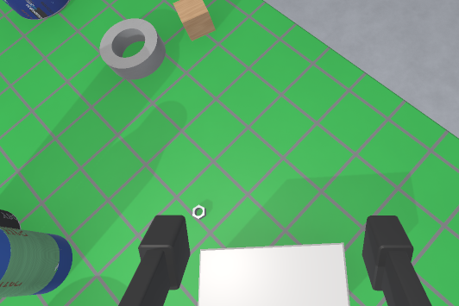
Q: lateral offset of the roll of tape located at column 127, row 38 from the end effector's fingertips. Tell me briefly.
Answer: For the roll of tape located at column 127, row 38: 15 centimeters to the left.
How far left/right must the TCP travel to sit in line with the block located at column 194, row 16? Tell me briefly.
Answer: 8 centimeters to the left.
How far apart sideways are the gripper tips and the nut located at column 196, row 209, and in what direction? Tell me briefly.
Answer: That's 6 centimeters to the left.
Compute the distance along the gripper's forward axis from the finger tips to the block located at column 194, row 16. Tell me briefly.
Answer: Roughly 24 centimeters.
